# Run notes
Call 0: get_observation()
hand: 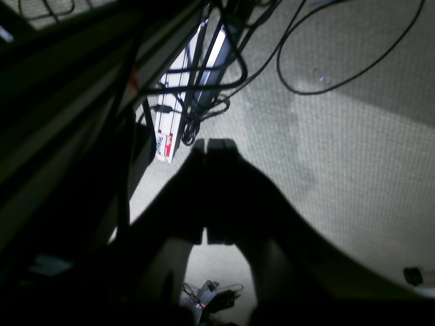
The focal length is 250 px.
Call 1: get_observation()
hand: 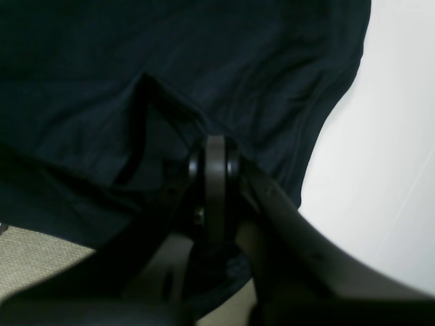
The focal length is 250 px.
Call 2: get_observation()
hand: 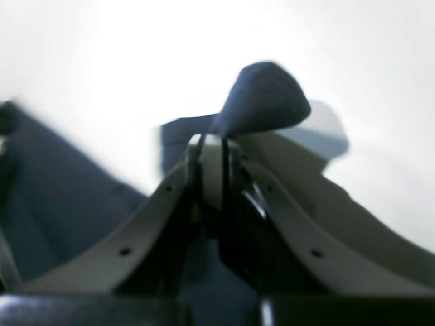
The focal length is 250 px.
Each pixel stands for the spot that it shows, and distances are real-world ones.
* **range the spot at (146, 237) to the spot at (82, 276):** 1.6 cm
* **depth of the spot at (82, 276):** 5.0 cm
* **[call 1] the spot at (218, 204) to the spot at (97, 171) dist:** 14.8 cm
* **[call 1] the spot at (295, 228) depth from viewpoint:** 6.5 cm
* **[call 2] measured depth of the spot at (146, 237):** 6.3 cm
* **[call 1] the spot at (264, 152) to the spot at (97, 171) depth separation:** 4.3 cm
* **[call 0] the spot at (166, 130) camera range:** 61.0 cm
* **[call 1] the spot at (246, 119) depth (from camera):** 23.9 cm
